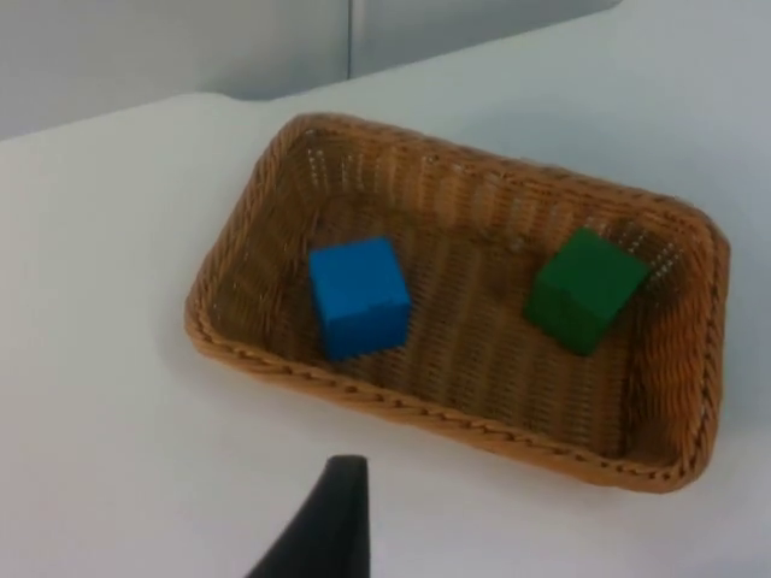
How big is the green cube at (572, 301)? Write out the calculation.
Physical span ≈ 6.7 cm
Opposite edges: (550, 333), (614, 244)
Span in pixels = √((614 - 550)² + (333 - 244)²) = 110 px
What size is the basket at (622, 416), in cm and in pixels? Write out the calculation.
Physical span ≈ 29.3 cm
Opposite edges: (231, 215), (721, 368)
Span in pixels = √((721 - 231)² + (368 - 215)²) = 513 px
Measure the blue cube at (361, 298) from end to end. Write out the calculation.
Physical span ≈ 6.8 cm
Opposite edges: (349, 243), (373, 350)
Span in pixels = √((373 - 349)² + (350 - 243)²) = 110 px
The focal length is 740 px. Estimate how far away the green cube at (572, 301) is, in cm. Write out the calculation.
Distance from the camera = focal length × physical span / span in pixels = 740 × 6.7 / 110 = 45.1 cm
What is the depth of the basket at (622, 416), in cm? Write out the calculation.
Distance from the camera = focal length × physical span / span in pixels = 740 × 29.3 / 513 = 42.3 cm
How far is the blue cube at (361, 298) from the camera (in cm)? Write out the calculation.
Distance from the camera = focal length × physical span / span in pixels = 740 × 6.8 / 110 = 45.7 cm
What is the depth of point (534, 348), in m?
0.47
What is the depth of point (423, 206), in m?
0.51
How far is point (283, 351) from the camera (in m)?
0.46
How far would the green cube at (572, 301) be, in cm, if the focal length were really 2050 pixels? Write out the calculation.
Distance from the camera = focal length × physical span / span in pixels = 2050 × 6.7 / 110 = 124.9 cm
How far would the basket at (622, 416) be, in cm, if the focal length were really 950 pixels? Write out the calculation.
Distance from the camera = focal length × physical span / span in pixels = 950 × 29.3 / 513 = 54.3 cm
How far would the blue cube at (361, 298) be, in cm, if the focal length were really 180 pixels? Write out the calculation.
Distance from the camera = focal length × physical span / span in pixels = 180 × 6.8 / 110 = 11.1 cm
